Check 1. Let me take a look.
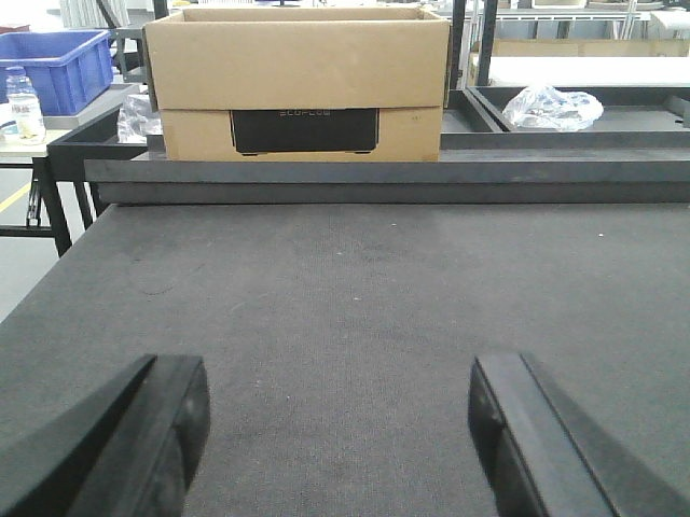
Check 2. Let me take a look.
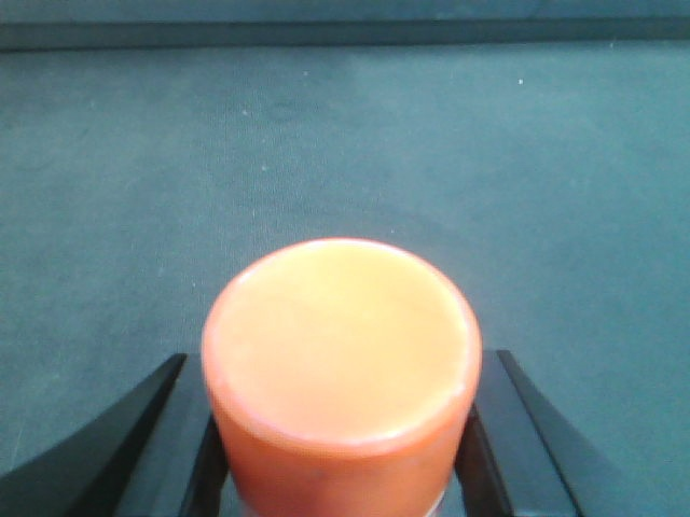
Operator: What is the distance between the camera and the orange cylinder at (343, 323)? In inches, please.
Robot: It's 3.6 inches away.
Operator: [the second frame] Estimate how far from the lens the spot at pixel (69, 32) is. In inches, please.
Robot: 30.2 inches or so.
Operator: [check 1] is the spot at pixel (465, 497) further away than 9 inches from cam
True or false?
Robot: True
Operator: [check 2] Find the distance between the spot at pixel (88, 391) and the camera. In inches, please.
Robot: About 17.0 inches.
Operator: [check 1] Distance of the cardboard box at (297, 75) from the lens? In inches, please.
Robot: Around 33.3 inches.
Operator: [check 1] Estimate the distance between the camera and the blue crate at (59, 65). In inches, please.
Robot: Depth: 56.5 inches.
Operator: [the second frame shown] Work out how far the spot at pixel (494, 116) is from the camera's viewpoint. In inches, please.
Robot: Maybe 28.7 inches.
